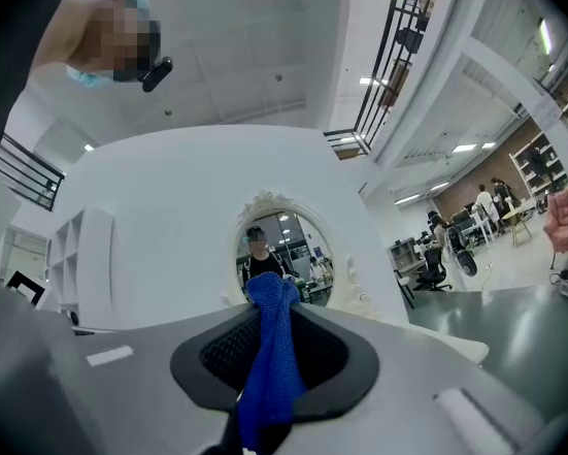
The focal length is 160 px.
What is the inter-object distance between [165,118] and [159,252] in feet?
14.802

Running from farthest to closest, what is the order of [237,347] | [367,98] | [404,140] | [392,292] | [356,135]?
[356,135], [367,98], [404,140], [392,292], [237,347]

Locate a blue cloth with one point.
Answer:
[271, 360]

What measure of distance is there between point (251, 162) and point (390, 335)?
972mm

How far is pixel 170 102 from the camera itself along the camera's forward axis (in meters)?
2.723

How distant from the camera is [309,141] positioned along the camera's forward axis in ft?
3.126

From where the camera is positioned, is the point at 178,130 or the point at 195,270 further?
the point at 178,130

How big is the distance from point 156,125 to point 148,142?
3560 mm

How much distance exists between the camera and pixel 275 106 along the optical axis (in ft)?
12.807

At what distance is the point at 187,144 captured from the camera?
993 millimetres

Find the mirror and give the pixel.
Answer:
(287, 241)

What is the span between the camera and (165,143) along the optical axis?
103.2 centimetres

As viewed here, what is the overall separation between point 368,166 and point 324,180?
2740mm

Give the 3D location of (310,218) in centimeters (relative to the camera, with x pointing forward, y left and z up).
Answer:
(74.1, -12.8, 4.4)

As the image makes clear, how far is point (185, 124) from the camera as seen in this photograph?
3.416 m

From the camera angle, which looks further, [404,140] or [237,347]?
[404,140]

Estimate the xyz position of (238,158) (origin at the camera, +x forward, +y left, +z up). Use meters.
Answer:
(0.902, 0.281, 0.433)

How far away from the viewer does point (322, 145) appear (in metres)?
0.941

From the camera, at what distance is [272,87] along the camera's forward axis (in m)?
3.334
